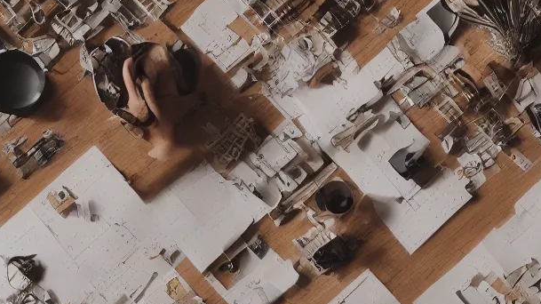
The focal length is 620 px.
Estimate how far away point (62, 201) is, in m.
0.998
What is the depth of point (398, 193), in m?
0.956
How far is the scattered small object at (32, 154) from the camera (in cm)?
100.8
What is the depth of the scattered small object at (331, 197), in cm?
96.1
